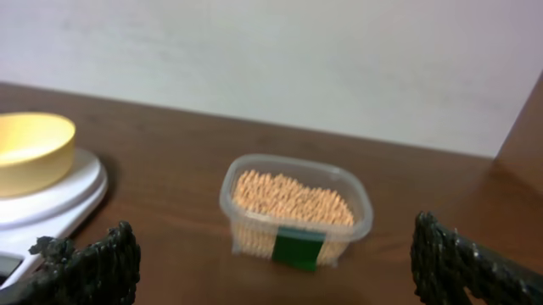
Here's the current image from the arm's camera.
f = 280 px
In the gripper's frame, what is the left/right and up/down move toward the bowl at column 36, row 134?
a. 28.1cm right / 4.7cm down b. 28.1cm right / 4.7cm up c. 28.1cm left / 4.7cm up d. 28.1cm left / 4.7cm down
d.
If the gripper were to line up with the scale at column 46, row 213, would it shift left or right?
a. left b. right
a.
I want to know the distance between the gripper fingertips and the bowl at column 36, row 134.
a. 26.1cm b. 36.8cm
b.
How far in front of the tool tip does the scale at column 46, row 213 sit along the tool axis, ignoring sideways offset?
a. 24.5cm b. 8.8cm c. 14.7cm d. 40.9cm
c.
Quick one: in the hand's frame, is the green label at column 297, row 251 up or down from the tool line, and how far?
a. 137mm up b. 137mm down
b.
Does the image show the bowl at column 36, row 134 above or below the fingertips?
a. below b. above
b.
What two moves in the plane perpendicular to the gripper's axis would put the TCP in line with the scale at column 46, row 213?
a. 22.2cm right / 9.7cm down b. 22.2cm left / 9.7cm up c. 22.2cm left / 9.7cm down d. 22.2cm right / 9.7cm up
c.
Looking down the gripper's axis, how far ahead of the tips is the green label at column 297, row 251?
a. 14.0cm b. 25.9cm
a.
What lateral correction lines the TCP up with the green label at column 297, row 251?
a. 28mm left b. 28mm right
b.
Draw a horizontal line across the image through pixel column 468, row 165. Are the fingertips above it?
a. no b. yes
a.
